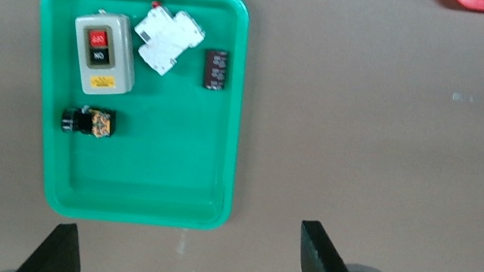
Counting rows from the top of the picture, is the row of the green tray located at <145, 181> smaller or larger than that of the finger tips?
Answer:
Smaller.
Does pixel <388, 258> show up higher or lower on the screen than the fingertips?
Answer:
Lower.
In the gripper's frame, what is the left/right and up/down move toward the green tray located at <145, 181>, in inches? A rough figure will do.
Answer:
4 inches to the left, 4 inches down.
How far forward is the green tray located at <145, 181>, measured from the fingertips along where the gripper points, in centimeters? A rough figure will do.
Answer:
Around 38 centimeters.
